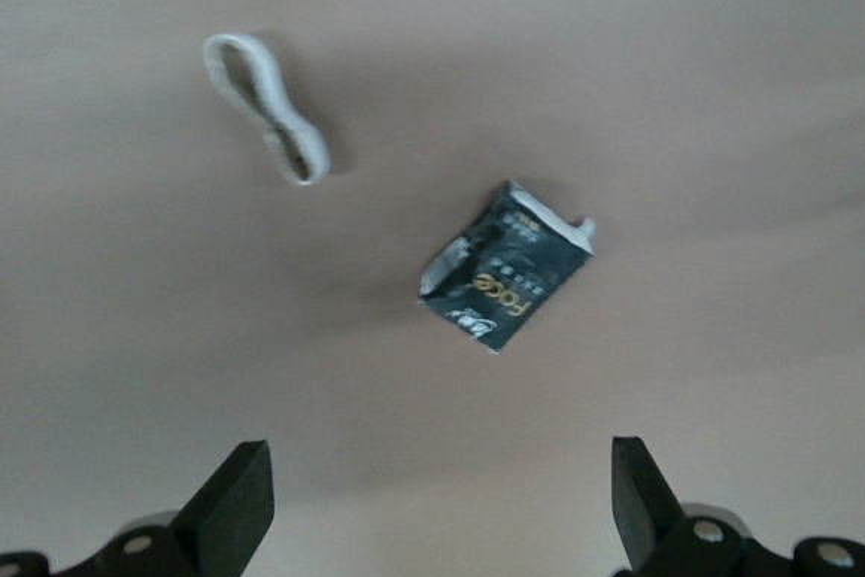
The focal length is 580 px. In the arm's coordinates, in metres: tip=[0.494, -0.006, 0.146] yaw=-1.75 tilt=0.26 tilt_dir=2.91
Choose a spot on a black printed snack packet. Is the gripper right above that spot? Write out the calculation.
Black printed snack packet: at (492, 278)
Spot straight below the gripper: (459, 260)
Error right in the picture ≈ 0.017 m
Error up in the picture ≈ -0.008 m
Picture right, in the arm's axes = (cos(yaw), sin(yaw)) = (cos(-1.75), sin(-1.75)) = (-0.178, -0.984)
Picture up, in the arm's axes = (-sin(yaw), cos(yaw)) = (0.984, -0.178)
Move = error right * picture right + error up * picture up = 0.017 * (-0.178, -0.984) + (-0.008) * (0.984, -0.178) = (-0.011, -0.015) m
New position = tip + move = (0.494, -0.006) + (-0.011, -0.015) = (0.483, -0.021) m
Distance to move = sqrt((-0.011)^2 + (-0.015)^2) = 0.019 m
Lined up (within 0.02 m)? 0.019 < 0.02, so yes
